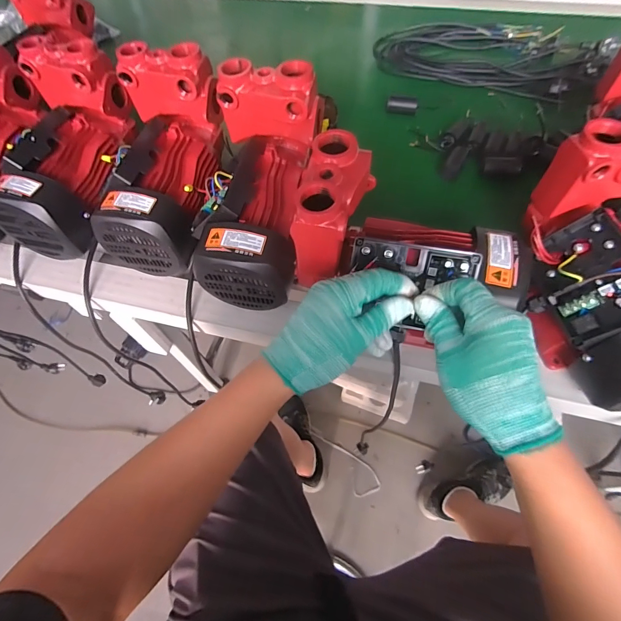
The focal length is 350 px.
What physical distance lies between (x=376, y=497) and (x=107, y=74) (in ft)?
3.670

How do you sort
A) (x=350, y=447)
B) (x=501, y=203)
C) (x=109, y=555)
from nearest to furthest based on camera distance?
(x=109, y=555) → (x=501, y=203) → (x=350, y=447)

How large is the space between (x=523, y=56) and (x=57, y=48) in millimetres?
865

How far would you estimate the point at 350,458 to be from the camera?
1.071 meters

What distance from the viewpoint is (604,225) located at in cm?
36.4

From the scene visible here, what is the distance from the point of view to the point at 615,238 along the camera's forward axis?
35.6 centimetres

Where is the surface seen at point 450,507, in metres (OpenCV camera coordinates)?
(0.355, 0.501, 0.891)

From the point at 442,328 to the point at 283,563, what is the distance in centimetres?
40.3

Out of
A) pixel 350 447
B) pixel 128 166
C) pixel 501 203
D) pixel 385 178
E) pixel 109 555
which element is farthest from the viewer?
pixel 350 447

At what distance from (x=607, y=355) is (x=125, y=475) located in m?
0.457

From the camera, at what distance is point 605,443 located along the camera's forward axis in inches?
39.97

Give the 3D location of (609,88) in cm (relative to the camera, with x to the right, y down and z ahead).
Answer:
(40.5, -30.0, 47.3)

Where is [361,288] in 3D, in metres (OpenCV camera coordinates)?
(0.045, -0.019, 0.308)

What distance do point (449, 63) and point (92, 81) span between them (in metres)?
0.697

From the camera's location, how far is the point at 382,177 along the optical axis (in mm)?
623

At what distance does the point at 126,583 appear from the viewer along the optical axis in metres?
0.273

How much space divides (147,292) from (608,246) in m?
0.574

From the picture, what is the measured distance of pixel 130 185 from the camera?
0.438 m

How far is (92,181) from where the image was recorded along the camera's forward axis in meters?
0.505

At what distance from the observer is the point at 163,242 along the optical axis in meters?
0.445

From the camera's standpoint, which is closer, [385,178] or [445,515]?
[385,178]

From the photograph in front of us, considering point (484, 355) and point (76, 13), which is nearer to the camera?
point (484, 355)

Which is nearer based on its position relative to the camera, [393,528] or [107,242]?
[107,242]
